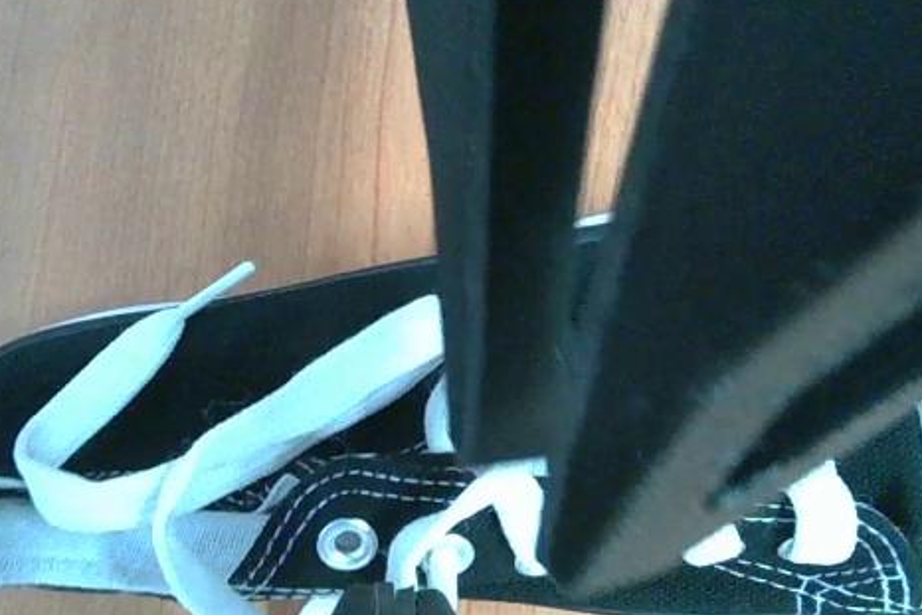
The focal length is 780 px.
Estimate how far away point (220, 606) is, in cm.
12.4
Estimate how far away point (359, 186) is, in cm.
19.4
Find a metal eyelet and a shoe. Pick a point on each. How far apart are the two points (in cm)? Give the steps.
Metal eyelet: pixel (347, 540), depth: about 12.8 cm
Shoe: pixel (220, 455), depth: about 13.0 cm
Difference across the image: about 2.5 cm
Depth difference = 13.0 - 12.8 = 0.2 cm
Total distance = sqrt(difference across the image^2 + depth difference^2) = sqrt(2.5^2 + 0.2^2) = 2.5 cm
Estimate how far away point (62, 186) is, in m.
0.20
